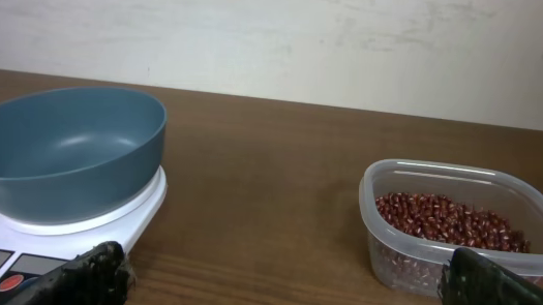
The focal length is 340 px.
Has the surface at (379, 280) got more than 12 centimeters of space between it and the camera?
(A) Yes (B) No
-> A
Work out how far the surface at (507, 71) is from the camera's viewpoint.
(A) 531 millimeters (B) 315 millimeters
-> A
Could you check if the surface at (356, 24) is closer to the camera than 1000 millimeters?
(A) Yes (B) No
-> A
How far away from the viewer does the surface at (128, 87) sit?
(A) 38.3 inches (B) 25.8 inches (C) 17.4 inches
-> B
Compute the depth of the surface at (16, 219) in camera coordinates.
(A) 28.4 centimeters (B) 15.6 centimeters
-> A
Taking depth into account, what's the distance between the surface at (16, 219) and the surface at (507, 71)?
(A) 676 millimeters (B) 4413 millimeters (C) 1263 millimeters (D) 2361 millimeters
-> A
